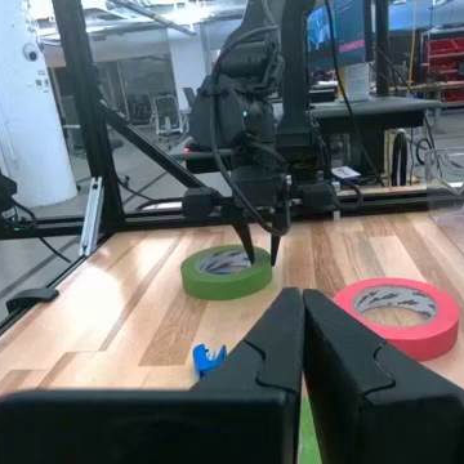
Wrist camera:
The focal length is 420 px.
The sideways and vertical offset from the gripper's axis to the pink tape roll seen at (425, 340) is 12.9 cm to the right and 15.7 cm down.
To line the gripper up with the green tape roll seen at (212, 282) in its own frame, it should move 7.3 cm to the left and 17.7 cm down.
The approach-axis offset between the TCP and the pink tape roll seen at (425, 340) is 20.9 cm.
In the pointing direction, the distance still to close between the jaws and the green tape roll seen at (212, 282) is 35.6 cm.
